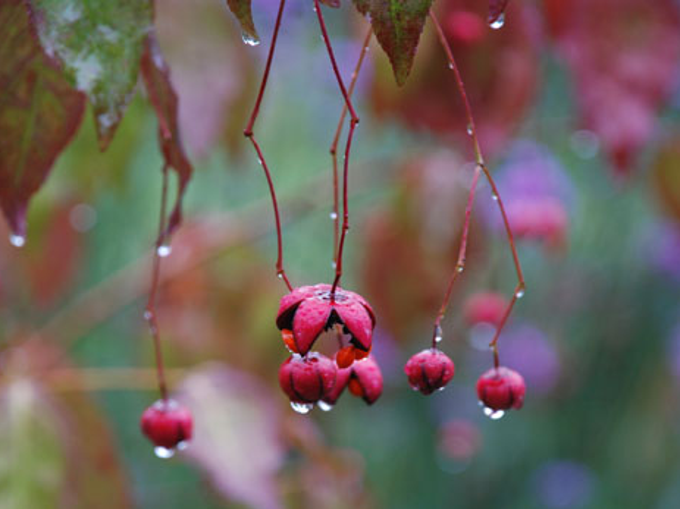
Q1. What's the actual width across the red seed capsule at [323, 316]? Answer in a sentence.
A1. The estimated width of the red seed capsule at [323, 316] is 1.8 centimetres.

Q2. gripper aperture needed for the pink berry cluster at [322, 368]? Answer in a sentence.
A2. To fit around the pink berry cluster at [322, 368], the fingers should spread 1.8 centimetres.

Q3. Could you figure out which of the red leaf at [166, 122] and the green leaf at [12, 492] is farther away? Answer in a sentence.
A3. Given the red leaf at [166, 122] and the green leaf at [12, 492], the farther one from the lens is the green leaf.

